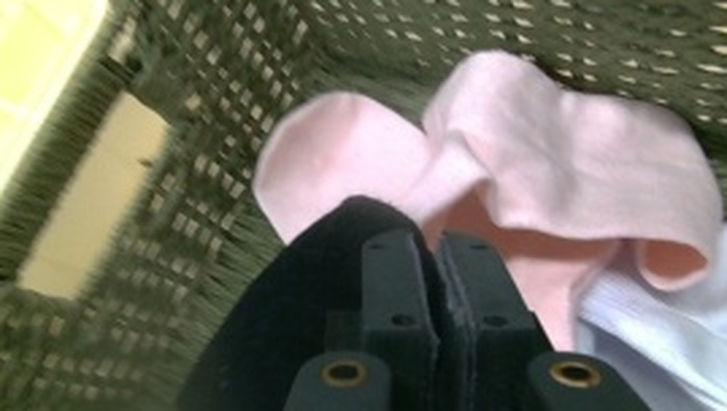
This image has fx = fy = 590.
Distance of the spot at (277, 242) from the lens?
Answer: Roughly 27.9 centimetres.
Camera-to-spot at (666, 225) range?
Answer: Depth: 18.3 centimetres.
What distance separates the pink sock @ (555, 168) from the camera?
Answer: I'd estimate 21.2 centimetres.
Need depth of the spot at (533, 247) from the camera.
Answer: The spot at (533, 247) sits about 19.9 centimetres away.
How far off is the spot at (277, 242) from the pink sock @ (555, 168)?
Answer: Approximately 13.3 centimetres.
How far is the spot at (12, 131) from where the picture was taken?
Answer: 36.6 centimetres or so.
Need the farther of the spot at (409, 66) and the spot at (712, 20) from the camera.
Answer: The spot at (409, 66) is the farther one.
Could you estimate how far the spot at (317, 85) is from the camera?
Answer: Somewhere near 30.7 centimetres.
